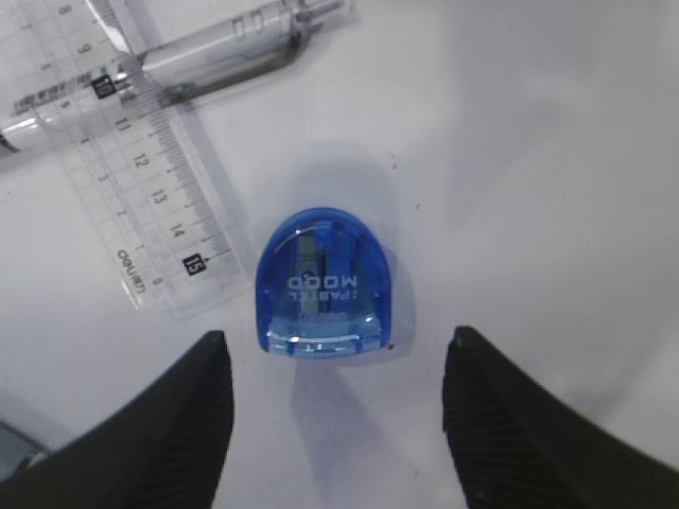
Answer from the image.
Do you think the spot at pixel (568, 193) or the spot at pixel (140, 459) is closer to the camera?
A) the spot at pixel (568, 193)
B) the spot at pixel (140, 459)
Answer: B
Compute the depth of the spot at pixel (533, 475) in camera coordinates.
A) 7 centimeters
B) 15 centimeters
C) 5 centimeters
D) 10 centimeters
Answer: A
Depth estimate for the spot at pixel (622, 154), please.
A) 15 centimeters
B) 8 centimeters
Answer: A
